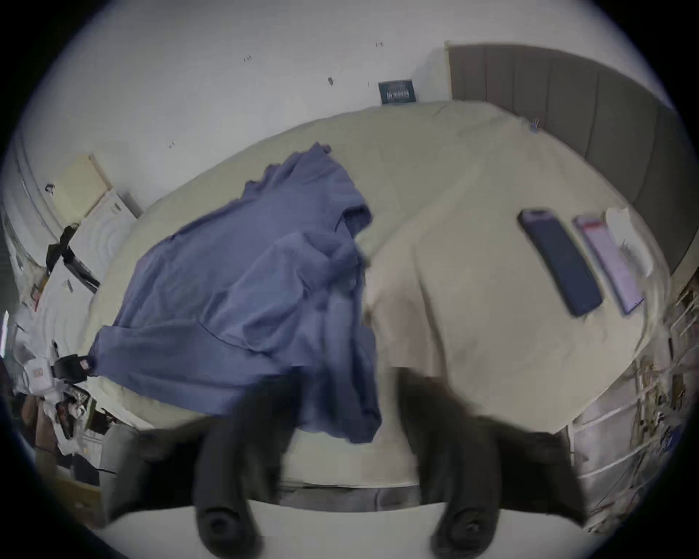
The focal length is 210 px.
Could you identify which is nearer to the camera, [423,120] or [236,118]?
[423,120]

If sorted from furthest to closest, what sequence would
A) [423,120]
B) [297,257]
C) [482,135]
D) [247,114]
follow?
[247,114], [423,120], [482,135], [297,257]

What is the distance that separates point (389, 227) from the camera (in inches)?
9.44

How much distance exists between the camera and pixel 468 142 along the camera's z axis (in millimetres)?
316

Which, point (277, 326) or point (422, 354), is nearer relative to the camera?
point (422, 354)

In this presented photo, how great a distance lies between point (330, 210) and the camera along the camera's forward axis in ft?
0.965

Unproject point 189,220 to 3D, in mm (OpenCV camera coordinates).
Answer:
(-421, -155, 422)

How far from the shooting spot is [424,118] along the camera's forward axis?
0.456 metres

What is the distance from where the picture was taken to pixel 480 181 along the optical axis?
0.248 metres

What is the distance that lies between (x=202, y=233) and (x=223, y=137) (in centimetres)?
91.2

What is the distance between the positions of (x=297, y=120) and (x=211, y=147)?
20.56 inches

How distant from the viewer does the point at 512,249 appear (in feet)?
0.609

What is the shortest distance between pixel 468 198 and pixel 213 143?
4.150 feet

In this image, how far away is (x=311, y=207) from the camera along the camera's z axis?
0.317 m

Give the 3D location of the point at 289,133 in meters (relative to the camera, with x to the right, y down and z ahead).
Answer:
(-0.260, -0.637, 0.731)

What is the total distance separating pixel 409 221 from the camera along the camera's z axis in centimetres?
23.7

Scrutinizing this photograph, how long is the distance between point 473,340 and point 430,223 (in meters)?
0.142

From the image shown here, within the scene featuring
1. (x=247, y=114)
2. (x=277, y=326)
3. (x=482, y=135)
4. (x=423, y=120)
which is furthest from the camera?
(x=247, y=114)

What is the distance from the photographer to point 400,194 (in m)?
0.270

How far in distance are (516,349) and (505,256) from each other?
0.102 m

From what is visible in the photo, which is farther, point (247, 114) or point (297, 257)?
point (247, 114)

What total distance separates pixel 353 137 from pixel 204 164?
1.029 meters

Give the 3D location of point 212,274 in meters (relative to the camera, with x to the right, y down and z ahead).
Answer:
(-0.222, -0.008, 0.287)
